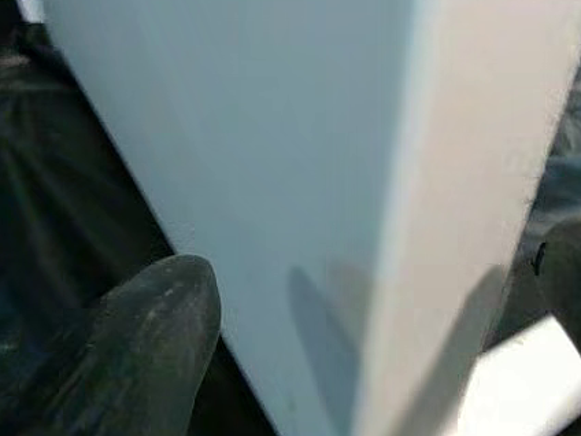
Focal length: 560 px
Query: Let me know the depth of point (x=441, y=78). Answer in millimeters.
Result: 81 millimeters
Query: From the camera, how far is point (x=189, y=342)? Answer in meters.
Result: 0.088 meters
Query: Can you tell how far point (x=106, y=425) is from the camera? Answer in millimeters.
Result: 64 millimeters
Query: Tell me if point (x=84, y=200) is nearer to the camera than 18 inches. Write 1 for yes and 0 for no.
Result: 1
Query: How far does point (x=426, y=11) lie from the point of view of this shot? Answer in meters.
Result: 0.075 meters
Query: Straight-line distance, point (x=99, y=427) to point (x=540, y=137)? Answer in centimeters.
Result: 8.0 centimeters
